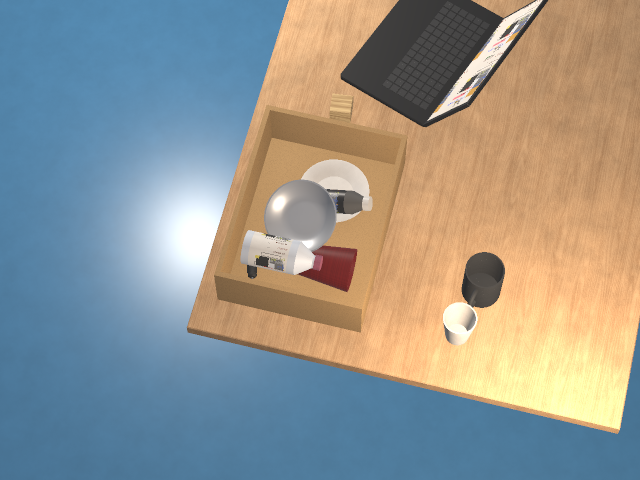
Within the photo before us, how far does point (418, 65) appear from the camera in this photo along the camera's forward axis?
3.497m

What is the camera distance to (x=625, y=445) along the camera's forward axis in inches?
161.49

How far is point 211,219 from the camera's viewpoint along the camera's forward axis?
14.383 ft

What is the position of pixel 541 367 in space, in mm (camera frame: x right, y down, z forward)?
(442, 255, 3206)

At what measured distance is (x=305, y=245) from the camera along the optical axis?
10.612 ft

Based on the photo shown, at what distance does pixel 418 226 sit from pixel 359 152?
205mm

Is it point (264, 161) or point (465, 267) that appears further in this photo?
point (264, 161)

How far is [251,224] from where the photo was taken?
10.964ft

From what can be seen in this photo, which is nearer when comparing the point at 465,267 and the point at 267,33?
the point at 465,267

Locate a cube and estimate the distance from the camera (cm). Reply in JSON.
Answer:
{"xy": [341, 107], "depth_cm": 341.4}

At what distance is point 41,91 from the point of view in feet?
14.964

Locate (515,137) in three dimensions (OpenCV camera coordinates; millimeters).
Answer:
(418, -219, 3433)

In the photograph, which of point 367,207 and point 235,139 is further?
point 235,139

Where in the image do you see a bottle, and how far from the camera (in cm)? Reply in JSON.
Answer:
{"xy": [278, 254], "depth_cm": 315.1}

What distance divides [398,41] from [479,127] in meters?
0.270

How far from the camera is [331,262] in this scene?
3.211m

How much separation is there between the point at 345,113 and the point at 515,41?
1.275 feet

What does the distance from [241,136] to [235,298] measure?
1.318m

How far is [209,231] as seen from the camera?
4.368 m
